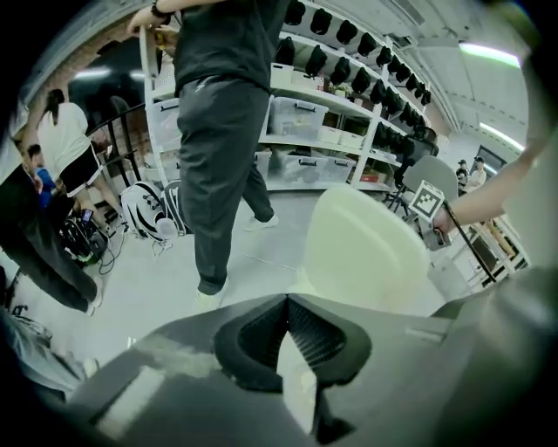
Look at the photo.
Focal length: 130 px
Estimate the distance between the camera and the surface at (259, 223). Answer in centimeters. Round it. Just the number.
104

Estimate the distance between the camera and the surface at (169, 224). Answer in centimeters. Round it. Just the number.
78

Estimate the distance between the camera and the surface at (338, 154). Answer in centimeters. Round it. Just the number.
125

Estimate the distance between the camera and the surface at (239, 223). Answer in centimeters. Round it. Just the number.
103

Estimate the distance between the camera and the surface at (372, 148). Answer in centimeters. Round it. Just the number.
124

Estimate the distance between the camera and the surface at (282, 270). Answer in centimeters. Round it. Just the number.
77

